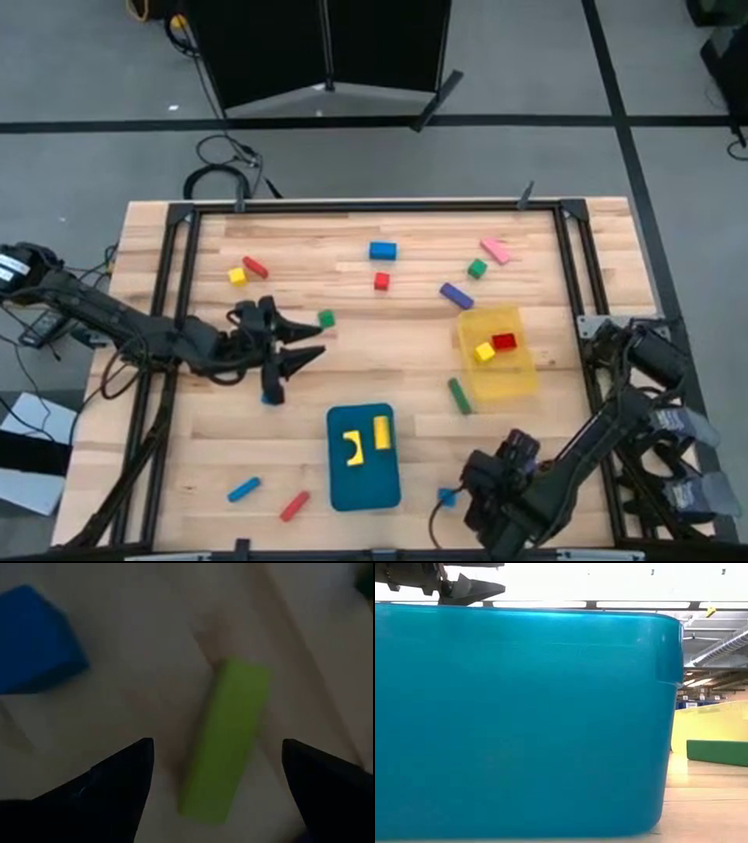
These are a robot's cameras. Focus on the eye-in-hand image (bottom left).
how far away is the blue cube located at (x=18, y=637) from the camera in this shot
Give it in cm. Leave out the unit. 8.5
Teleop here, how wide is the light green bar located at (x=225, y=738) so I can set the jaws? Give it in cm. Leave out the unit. 2.6
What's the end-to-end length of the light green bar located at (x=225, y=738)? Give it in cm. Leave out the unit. 7.8
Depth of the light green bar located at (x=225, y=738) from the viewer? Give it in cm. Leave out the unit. 11.7
